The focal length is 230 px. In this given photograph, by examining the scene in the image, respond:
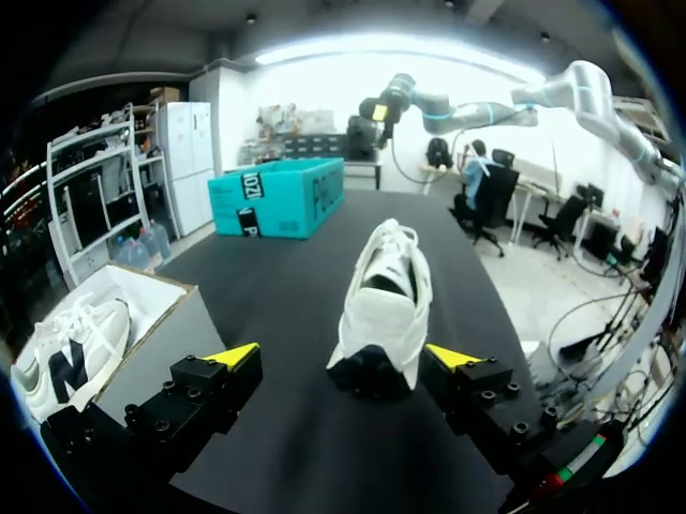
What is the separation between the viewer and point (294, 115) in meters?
2.817

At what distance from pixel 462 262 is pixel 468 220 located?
2112 millimetres

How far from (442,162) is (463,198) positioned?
26.99 inches

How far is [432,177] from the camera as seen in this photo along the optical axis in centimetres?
264.5

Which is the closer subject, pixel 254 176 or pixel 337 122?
pixel 254 176

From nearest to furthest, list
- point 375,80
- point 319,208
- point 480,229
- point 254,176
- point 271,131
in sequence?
point 254,176 < point 319,208 < point 480,229 < point 375,80 < point 271,131

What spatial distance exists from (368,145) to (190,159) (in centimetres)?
235.6

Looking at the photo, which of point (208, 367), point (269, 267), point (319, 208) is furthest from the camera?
point (319, 208)

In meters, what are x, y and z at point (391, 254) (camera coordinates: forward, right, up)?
(0.275, 0.060, 0.010)

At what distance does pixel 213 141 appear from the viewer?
2.650 metres

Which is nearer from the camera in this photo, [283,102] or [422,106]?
[422,106]

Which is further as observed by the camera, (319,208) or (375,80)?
(375,80)

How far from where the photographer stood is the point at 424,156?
272.3cm

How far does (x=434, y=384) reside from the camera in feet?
0.284

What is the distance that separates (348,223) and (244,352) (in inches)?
21.64

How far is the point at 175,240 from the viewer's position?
2464 mm

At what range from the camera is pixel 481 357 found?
22.4cm

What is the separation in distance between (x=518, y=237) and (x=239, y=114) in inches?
178.38

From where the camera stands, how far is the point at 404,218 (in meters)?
0.656

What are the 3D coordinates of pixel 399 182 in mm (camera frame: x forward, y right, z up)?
(3009, 794, 1139)

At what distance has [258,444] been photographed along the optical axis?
14.3 cm

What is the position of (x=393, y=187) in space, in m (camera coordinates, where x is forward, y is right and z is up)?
(3.066, 0.724, 1.072)

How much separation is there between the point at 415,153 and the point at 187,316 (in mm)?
3200
